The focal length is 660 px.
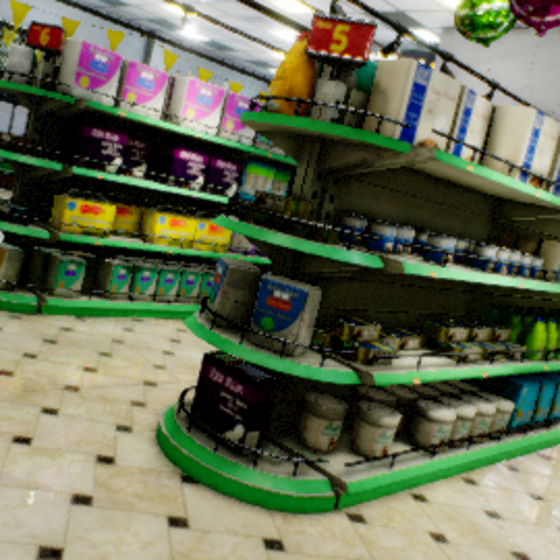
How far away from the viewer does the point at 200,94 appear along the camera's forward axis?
645 cm

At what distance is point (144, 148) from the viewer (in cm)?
655

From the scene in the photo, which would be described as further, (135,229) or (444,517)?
(135,229)

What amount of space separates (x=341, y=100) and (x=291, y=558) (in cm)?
230

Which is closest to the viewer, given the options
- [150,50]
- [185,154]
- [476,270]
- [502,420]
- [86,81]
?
[476,270]

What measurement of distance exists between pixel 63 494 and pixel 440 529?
6.46ft

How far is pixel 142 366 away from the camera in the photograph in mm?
5105

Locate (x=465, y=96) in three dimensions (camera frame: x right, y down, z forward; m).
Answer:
(1.08, -1.09, 3.91)

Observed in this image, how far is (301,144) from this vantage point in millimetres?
3697

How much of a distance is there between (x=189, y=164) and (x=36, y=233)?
1.71 meters

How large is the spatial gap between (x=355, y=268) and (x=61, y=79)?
3.62 m

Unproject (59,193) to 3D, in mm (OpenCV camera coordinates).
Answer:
(-2133, -837, 6252)

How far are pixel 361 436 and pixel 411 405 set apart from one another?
66 cm

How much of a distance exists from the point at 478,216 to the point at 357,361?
6.62 ft

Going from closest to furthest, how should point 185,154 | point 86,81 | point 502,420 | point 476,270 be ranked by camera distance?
point 476,270 → point 502,420 → point 86,81 → point 185,154

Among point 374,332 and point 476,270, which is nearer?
point 374,332

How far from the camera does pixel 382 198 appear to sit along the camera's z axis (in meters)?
4.13

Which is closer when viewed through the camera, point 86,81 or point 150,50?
point 86,81

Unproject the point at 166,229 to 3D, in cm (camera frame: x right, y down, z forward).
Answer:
(-115, -52, 661)

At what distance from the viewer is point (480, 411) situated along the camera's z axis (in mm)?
4688

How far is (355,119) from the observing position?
371 centimetres

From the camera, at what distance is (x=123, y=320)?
634 cm

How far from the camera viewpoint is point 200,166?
22.0 ft
